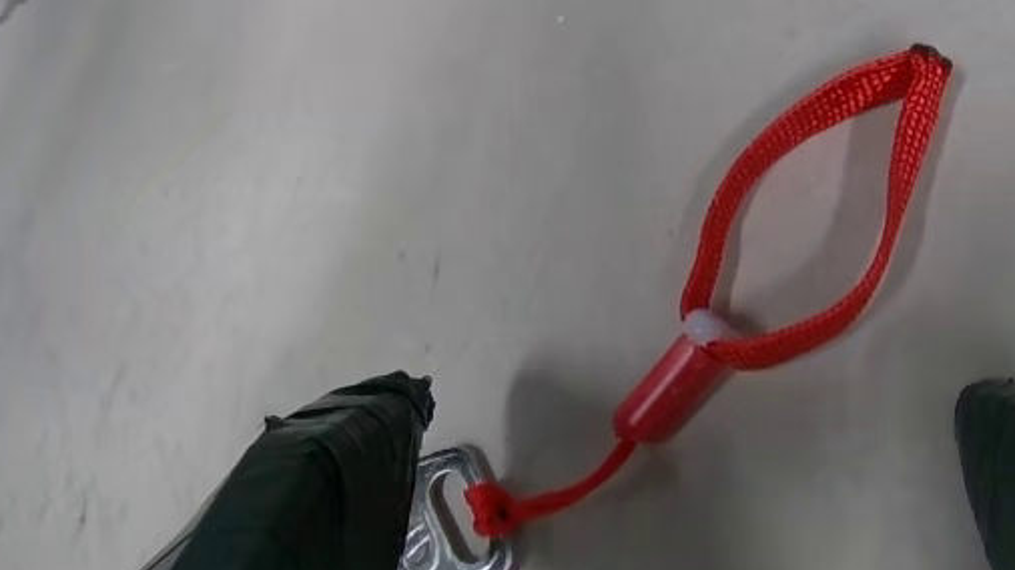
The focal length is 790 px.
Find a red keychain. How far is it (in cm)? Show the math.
Location: (909, 77)
Edges: (587, 495), (944, 58)
Size in the image = √((944 − 587)² + (495 − 58)²) = 564 px
Physical size ≈ 7.6 cm
Depth = focal length × physical size / size in the image = 790 × 7.6 / 564 = 10.6 cm
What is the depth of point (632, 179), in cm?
12.3
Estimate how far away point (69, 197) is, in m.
0.16
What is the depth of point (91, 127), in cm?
16.2
